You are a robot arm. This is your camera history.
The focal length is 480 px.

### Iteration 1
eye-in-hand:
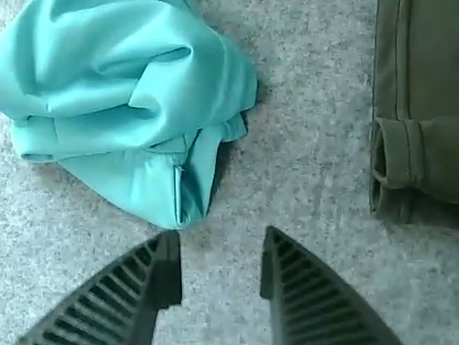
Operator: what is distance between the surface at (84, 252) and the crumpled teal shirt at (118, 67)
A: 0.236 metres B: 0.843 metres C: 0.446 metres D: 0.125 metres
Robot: D
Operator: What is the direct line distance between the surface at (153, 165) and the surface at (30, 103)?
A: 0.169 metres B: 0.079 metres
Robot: B
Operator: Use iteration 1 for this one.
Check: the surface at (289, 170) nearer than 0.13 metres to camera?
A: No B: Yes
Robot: A

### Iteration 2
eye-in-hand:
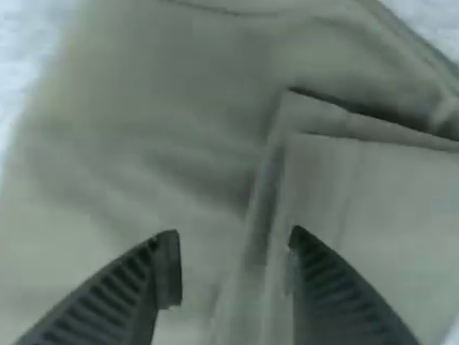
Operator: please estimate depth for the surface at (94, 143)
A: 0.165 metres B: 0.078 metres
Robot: A
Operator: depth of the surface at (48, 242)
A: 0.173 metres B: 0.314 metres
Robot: A
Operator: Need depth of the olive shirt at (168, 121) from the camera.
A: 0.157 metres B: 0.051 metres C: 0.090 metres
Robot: A

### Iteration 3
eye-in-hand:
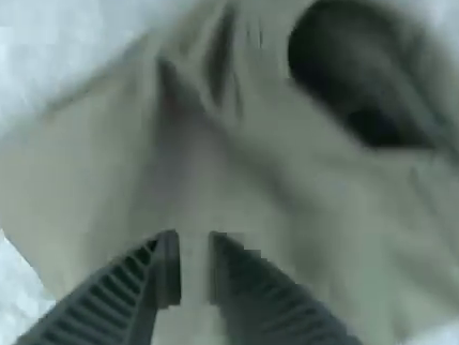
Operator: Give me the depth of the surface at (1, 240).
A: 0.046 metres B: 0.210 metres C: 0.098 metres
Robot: B
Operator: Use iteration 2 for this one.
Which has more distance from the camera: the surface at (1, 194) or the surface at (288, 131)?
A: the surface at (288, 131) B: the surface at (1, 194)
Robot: B
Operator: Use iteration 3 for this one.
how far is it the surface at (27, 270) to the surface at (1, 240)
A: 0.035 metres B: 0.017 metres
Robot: B

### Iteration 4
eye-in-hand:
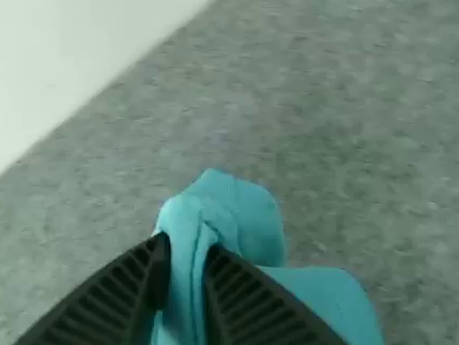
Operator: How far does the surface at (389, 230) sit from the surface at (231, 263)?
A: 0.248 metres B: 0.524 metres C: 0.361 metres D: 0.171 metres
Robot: A
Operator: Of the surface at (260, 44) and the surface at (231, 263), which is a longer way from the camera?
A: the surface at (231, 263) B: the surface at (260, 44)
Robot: B
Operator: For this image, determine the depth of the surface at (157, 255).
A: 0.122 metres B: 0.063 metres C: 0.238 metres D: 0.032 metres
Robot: A

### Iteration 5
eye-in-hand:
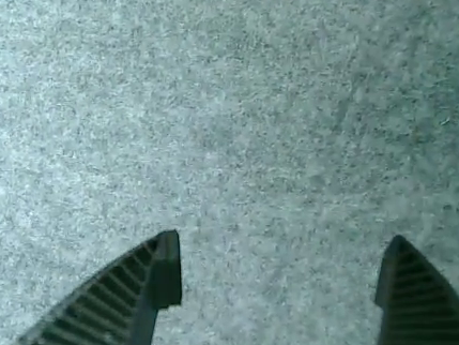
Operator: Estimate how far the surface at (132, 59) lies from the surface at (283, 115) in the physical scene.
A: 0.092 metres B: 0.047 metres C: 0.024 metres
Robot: A

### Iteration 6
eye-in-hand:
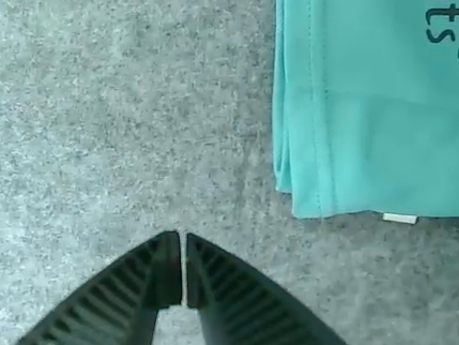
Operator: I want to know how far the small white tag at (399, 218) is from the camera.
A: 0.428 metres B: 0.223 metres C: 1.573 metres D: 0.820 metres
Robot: B
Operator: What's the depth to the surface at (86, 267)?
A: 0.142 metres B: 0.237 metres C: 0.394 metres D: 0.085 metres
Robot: B
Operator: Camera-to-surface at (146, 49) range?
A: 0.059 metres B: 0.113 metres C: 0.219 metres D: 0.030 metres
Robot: C
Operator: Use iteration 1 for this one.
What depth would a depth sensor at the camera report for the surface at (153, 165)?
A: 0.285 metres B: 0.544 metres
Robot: A
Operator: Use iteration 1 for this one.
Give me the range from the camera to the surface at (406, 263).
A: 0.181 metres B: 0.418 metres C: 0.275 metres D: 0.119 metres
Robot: C
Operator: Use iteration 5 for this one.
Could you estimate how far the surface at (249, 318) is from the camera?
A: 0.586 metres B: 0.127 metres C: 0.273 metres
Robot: C
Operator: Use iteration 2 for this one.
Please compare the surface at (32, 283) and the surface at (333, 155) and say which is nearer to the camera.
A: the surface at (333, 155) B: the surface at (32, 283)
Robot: A
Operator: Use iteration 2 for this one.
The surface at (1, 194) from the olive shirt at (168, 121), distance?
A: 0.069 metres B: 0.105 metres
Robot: A
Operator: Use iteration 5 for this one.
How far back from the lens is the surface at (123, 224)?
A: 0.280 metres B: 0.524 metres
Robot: A
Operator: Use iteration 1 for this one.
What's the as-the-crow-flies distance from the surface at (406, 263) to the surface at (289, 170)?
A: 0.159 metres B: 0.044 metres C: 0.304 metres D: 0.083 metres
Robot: D
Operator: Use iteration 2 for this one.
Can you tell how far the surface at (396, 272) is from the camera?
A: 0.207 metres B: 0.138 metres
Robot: B
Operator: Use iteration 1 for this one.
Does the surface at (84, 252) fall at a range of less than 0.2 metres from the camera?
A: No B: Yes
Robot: A
